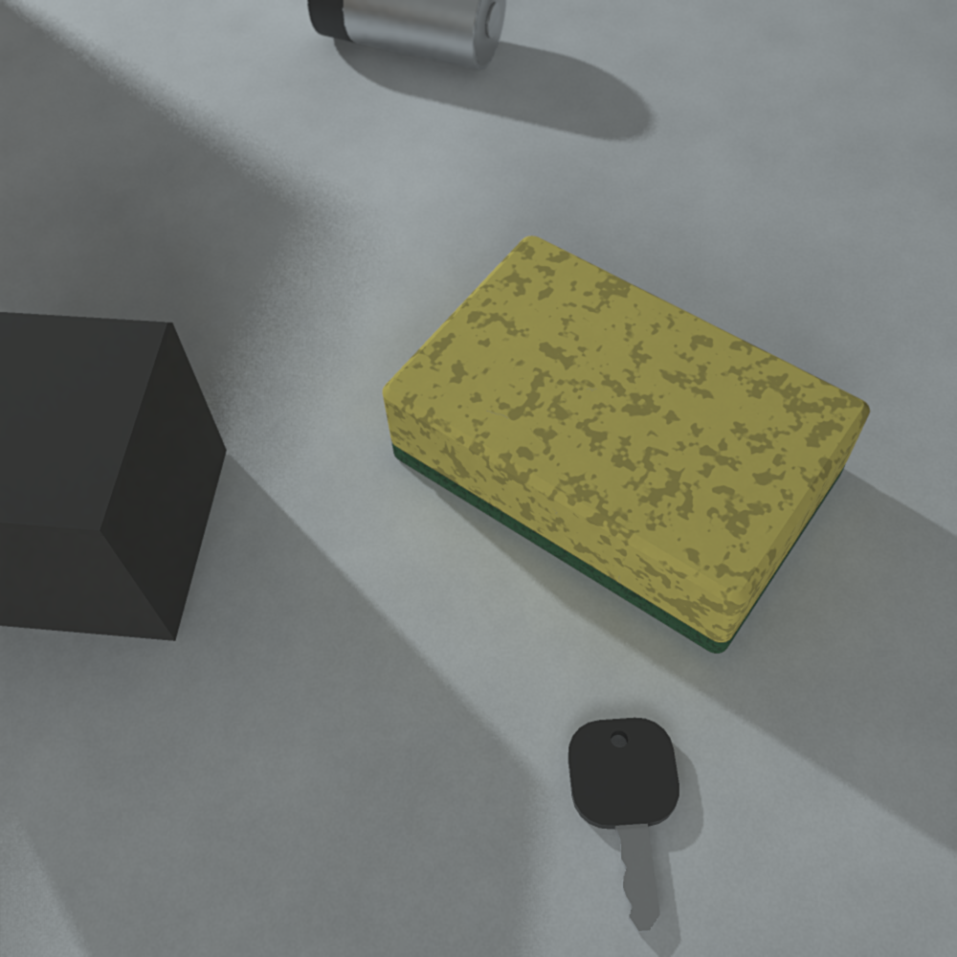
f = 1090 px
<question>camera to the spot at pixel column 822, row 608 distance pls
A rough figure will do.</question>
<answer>About 27 cm</answer>
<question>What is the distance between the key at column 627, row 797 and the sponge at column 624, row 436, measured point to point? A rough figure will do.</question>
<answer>About 8 cm</answer>
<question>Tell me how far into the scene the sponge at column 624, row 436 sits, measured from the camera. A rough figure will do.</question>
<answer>About 26 cm</answer>
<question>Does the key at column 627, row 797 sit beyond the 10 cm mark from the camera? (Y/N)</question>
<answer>Y</answer>
